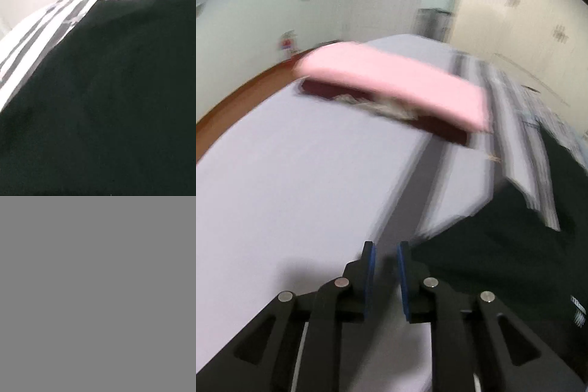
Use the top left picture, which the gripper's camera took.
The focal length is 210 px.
Comparing how far the black T-shirt near <194, 92> and the grey-and-white striped cloth near <28, 47> are from the camera, the nearer is the black T-shirt.
From the lens, the point at <174, 173> is about 11 centimetres away.
The point at <17, 22> and the point at <40, 170> differ in depth, and the closer of them is the point at <40, 170>.
The distance between the lens and the point at <171, 43> is 20 centimetres.
The range offset of the point at <45, 122> beyond the point at <118, 142> is 5 centimetres.
